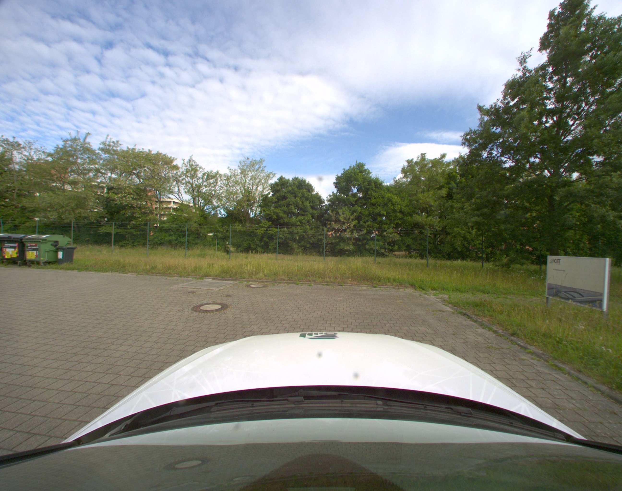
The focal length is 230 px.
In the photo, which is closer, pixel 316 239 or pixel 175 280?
pixel 175 280

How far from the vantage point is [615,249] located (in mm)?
10275

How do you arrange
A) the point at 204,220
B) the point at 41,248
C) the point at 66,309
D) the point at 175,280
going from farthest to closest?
the point at 204,220
the point at 41,248
the point at 175,280
the point at 66,309

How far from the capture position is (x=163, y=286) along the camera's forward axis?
23.6ft

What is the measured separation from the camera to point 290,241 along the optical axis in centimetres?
2571

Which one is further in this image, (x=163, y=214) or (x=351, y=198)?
(x=163, y=214)

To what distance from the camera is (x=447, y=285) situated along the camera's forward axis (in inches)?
314

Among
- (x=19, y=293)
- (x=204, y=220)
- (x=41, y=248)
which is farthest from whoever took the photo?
(x=204, y=220)

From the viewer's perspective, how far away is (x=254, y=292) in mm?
6894

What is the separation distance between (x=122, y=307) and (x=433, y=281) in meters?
9.39

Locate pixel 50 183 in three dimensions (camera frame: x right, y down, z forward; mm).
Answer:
(-35621, -8088, 31297)

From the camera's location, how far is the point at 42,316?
14.3ft

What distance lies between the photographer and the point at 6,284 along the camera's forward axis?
267 inches

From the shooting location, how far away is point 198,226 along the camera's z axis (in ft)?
101

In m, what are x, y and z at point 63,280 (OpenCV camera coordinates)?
(-8.13, 1.16, 7.53)

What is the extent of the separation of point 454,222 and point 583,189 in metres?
4.40

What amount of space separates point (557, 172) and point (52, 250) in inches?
842

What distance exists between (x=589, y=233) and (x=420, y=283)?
8.07m

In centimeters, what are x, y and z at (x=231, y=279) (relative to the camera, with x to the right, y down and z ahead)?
(-314, 131, 877)

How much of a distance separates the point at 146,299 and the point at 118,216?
98.9 ft

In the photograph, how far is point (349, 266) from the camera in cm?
1019

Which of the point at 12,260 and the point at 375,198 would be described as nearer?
the point at 12,260

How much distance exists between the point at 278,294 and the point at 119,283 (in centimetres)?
525
